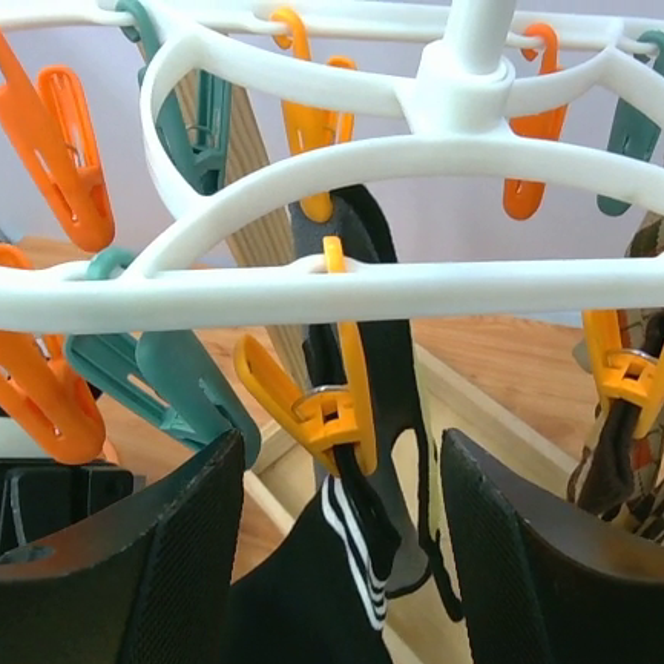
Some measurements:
Question: Does the orange clip located at <45, 121> have to shift right or left so it's in the horizontal middle of the photo?
Answer: right

Question: Looking at the picture, would you say the orange clip located at <45, 121> is left or right of the yellow-orange plastic clip located at <328, 417>?
Answer: left

Question: The yellow-orange plastic clip located at <328, 417> stays where it is. Does the orange clip located at <45, 121> need to move up or down in the image to get there?
Answer: down

